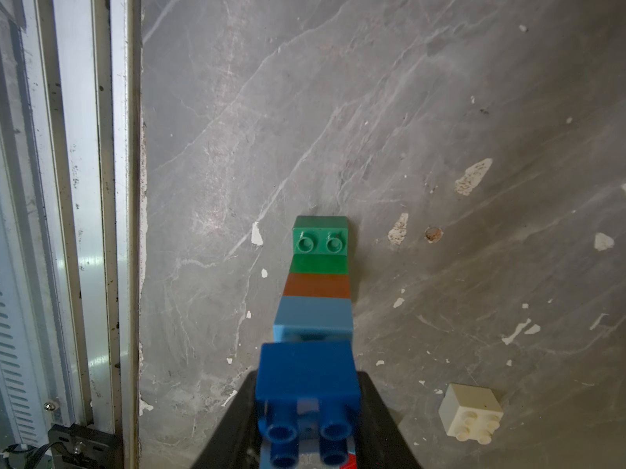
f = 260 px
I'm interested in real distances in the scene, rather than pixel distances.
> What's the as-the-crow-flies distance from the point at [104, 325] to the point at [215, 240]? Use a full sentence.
The Euclidean distance from the point at [104, 325] to the point at [215, 240] measures 12.7 centimeters.
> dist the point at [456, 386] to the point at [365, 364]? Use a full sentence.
The direct distance between the point at [456, 386] and the point at [365, 364] works out to 7.2 centimeters.
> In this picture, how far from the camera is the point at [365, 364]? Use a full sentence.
The distance from the camera to the point at [365, 364] comes out to 21.0 centimeters.
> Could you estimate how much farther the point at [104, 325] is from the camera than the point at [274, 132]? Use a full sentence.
Relative to the point at [274, 132], the point at [104, 325] is further back by 5.8 centimeters.
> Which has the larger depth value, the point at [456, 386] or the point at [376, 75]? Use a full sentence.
Of the point at [456, 386] and the point at [376, 75], the one farther from the camera is the point at [456, 386].
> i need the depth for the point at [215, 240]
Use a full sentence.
The picture puts the point at [215, 240] at a depth of 17.8 centimeters.
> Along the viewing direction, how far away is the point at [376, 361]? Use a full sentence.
The distance from the camera to the point at [376, 361] comes out to 20.8 centimeters.
